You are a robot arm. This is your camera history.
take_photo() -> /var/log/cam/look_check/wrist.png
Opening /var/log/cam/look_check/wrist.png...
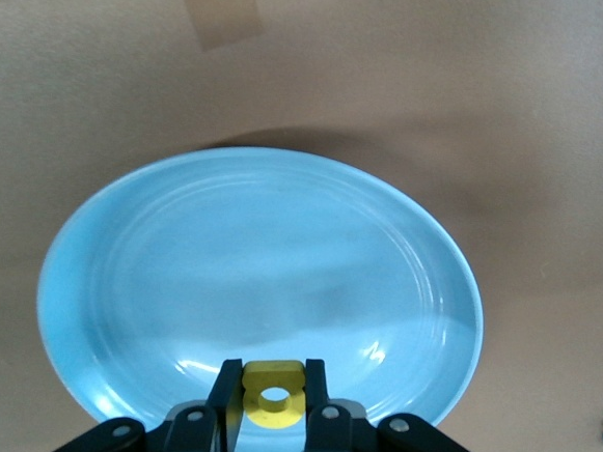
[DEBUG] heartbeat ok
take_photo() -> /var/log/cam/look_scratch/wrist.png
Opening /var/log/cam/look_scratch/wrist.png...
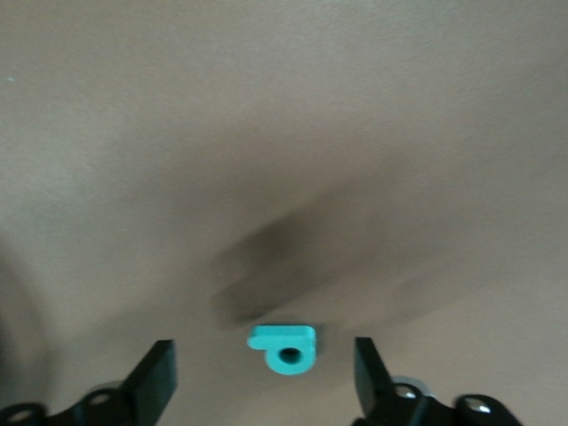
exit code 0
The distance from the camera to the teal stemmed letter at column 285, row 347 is 17 cm.
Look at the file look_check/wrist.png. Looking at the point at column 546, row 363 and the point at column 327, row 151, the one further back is the point at column 546, row 363.
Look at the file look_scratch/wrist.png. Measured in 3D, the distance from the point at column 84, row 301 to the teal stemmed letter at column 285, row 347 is 10 cm.
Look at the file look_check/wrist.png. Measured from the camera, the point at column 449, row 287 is 18 cm away.
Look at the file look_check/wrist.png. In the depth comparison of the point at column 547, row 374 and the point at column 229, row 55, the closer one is the point at column 229, row 55.
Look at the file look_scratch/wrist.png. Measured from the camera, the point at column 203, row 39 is 13 cm away.
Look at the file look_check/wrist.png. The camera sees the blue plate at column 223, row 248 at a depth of 18 cm.
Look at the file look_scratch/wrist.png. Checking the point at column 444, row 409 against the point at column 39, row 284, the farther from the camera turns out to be the point at column 39, row 284.
